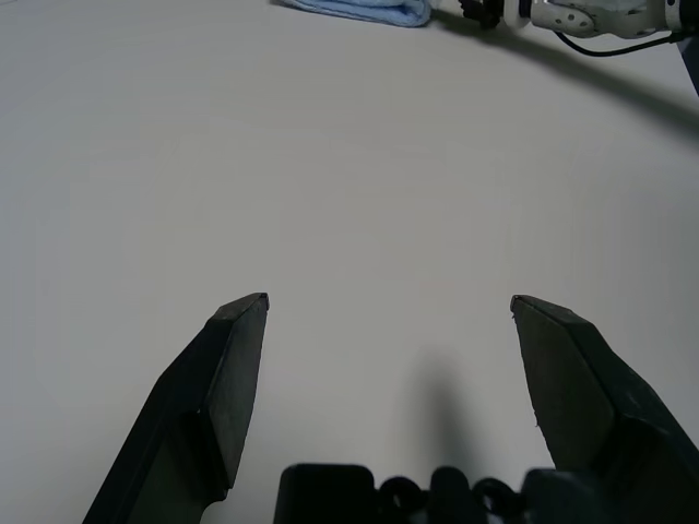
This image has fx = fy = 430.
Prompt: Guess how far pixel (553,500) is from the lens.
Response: About 6.2 cm from the camera.

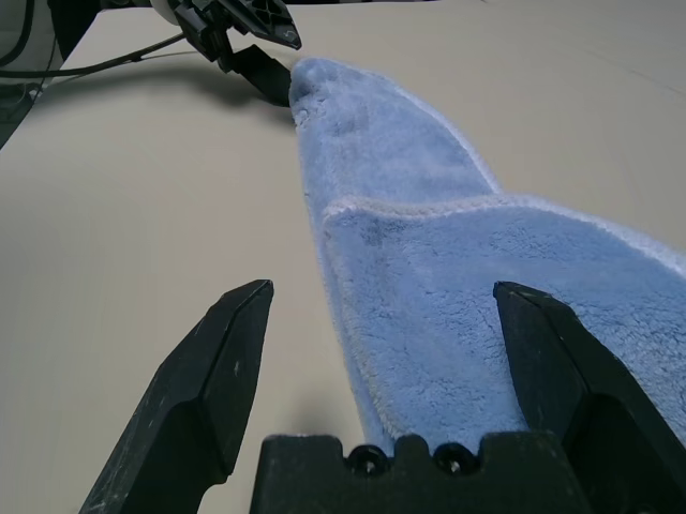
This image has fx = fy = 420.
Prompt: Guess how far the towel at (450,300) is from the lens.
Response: About 17.2 cm from the camera.

